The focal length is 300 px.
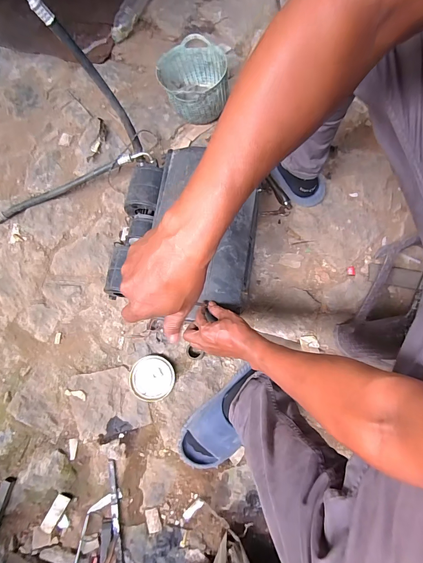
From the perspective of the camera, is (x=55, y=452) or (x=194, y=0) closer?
(x=55, y=452)

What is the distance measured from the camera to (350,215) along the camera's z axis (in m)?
0.79

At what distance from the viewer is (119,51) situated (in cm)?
91.6

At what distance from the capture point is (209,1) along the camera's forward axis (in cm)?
92.6

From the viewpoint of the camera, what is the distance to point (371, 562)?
250mm

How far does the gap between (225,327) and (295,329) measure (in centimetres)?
30.9

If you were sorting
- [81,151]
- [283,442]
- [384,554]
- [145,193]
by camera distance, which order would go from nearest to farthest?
[384,554] → [283,442] → [145,193] → [81,151]

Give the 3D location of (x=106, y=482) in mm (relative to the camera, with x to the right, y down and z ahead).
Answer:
(-239, 465, 719)

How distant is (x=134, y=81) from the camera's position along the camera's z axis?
904 mm

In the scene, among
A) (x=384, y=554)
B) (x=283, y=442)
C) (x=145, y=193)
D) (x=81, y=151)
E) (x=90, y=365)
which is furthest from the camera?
(x=81, y=151)

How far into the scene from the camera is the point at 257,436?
502mm

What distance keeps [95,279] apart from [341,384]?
2.173 feet

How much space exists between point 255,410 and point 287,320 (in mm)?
274

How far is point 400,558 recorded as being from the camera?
9.55 inches

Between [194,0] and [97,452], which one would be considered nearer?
[97,452]

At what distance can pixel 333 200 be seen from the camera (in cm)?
79.8

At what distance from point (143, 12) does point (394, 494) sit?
131.1cm

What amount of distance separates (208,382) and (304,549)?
1.387 feet

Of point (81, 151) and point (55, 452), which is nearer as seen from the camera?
point (55, 452)

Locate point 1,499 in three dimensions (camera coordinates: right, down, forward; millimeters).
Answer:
(-471, 491, 714)

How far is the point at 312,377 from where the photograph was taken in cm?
36.0

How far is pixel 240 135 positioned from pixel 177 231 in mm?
94

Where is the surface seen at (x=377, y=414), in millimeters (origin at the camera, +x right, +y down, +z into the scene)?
(161, 128, 284)
